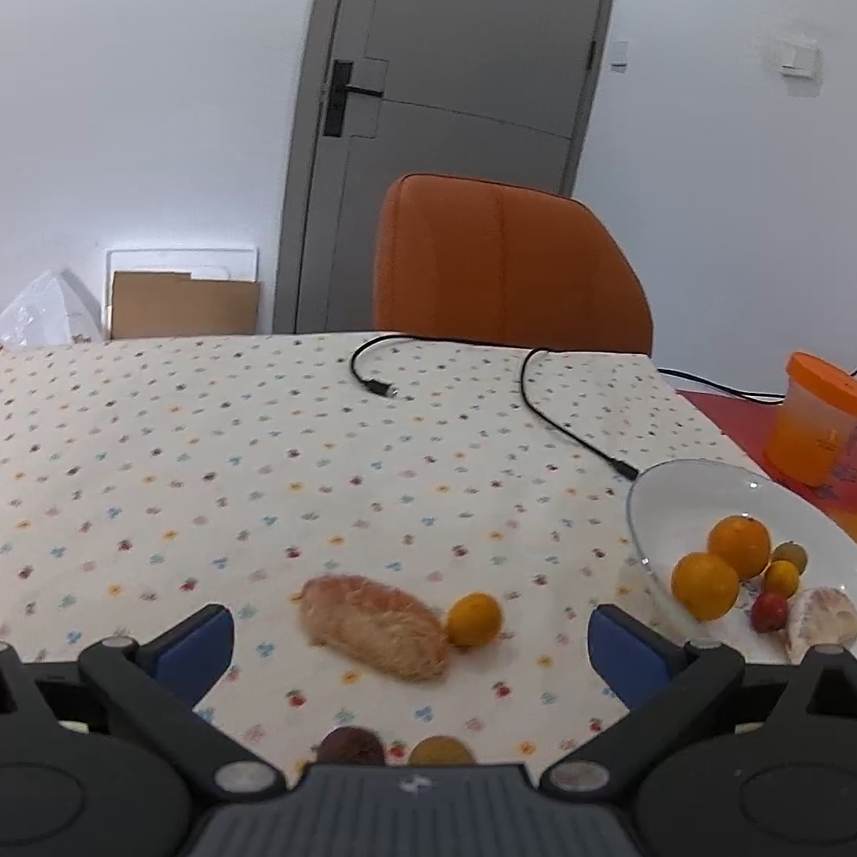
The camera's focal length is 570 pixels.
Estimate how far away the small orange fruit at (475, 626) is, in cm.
26.3
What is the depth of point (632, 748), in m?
0.063
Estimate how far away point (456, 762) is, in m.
0.184
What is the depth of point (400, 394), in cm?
45.1
